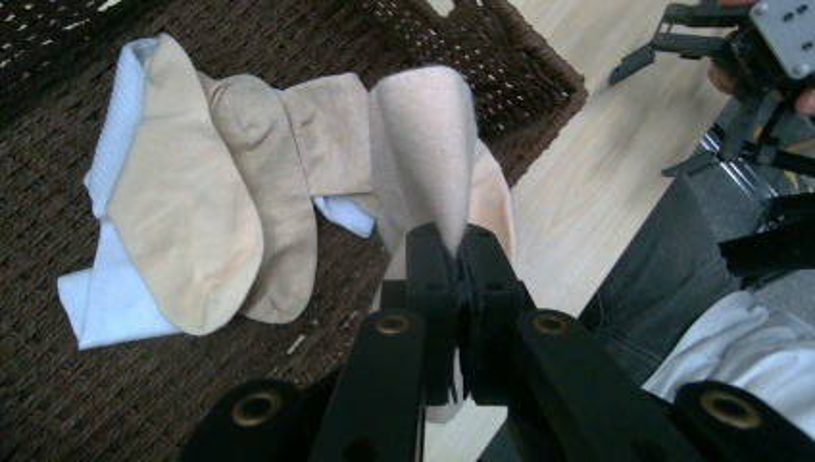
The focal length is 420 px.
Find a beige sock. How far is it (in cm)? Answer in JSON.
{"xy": [181, 214], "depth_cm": 25.6}
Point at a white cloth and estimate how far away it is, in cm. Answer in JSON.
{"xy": [744, 347], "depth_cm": 42.6}
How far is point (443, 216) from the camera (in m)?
0.114
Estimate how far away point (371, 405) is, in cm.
5.4
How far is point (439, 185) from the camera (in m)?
0.110
